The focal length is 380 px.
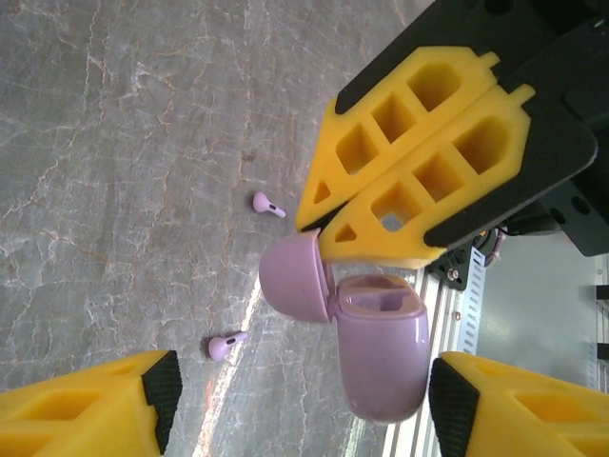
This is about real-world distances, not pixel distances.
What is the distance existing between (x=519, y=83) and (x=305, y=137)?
28.5 cm

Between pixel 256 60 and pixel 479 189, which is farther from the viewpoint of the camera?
pixel 256 60

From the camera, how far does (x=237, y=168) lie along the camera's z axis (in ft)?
1.01

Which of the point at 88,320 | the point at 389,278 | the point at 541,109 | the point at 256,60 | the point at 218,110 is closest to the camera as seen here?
the point at 541,109

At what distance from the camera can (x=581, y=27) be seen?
7.5cm

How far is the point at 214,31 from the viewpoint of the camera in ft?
1.04

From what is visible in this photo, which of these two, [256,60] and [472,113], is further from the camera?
[256,60]

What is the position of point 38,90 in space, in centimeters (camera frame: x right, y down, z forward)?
(-16.5, -8.7, 23.4)

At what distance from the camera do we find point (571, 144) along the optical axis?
2.98 inches

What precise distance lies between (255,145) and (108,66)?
12.2cm

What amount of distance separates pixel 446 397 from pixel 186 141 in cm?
25.9

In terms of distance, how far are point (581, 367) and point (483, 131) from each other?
2.451 ft

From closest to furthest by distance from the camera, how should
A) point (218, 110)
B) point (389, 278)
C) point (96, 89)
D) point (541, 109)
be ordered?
point (541, 109) → point (389, 278) → point (96, 89) → point (218, 110)

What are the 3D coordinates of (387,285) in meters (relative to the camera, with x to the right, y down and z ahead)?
(0.023, 0.014, 0.097)

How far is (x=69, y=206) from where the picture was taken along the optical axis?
0.767 feet

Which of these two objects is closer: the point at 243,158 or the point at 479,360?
the point at 479,360

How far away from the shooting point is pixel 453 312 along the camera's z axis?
44.7cm

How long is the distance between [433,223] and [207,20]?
1.003 ft

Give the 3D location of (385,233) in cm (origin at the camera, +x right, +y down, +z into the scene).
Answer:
(2.2, 0.1, 9.5)

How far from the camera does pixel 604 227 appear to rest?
110 mm

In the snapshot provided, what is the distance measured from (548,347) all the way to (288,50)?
574 millimetres

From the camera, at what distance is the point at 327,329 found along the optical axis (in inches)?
13.23

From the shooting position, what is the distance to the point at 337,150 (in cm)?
10.3
